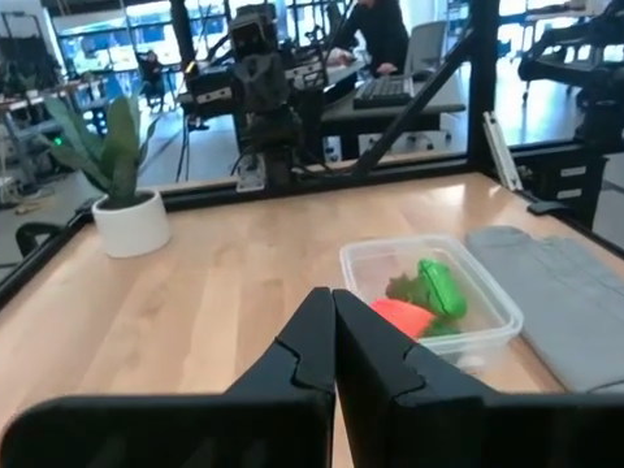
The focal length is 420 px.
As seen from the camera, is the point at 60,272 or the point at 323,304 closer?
the point at 323,304

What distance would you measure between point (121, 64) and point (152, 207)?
4.787m

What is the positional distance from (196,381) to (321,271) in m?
0.207

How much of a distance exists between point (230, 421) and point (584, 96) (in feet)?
3.203

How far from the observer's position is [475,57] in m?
0.693

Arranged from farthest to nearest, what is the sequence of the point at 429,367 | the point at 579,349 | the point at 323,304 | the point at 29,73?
1. the point at 29,73
2. the point at 579,349
3. the point at 323,304
4. the point at 429,367

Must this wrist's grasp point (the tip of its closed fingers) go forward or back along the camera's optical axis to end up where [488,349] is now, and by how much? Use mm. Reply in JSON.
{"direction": "forward", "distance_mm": 199}

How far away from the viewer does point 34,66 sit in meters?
4.372

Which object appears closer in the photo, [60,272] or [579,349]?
[579,349]

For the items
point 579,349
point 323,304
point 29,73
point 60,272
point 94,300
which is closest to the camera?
point 323,304

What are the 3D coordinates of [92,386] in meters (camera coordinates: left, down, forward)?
(0.196, 0.137, 0.366)

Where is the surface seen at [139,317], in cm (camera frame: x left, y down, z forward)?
(19.1, 9.3, 45.8)

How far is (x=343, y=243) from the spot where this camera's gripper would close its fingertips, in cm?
46.5

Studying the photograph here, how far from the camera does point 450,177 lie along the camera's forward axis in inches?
30.16

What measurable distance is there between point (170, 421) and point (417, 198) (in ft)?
2.252

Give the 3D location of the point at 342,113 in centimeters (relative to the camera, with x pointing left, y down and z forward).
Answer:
(-7.7, -30.8, 108.6)

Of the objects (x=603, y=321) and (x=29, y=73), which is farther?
(x=29, y=73)

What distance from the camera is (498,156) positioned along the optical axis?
0.711m

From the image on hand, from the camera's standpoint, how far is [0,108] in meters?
4.035

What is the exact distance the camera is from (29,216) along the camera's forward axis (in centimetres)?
358.4

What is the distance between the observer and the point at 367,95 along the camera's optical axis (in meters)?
1.108

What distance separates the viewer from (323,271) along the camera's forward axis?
0.513 metres

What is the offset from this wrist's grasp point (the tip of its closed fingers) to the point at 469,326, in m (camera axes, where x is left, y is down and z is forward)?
(-0.130, 0.060, 0.256)

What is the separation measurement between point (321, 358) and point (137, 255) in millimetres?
591

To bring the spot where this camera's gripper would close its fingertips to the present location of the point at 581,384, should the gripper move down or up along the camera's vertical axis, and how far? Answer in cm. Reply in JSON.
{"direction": "down", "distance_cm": 8.7}

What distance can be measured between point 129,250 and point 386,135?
461 millimetres

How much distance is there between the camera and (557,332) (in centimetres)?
35.6
